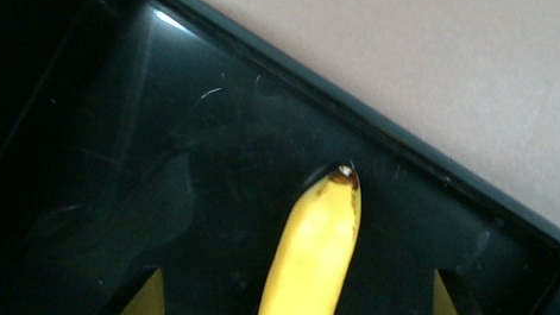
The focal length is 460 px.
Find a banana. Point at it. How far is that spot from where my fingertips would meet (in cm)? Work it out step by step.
Where the fingertips would meet: at (298, 294), depth ≈ 16.4 cm
Banana: at (314, 252), depth ≈ 21.7 cm
Forward = object depth − fingertip depth = 21.7 − 16.4 = 5.3 cm
Right of the fingertips ≈ 0.4 cm
Down from the fingertips ≈ 0.0 cm
Straight-line distance = √(forward² + right² + down²) = √(5.3² + 0.4² + 0.0²) = 5.3 cm
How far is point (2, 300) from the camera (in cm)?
26.0
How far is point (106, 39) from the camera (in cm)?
24.7
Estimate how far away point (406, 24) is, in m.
0.246
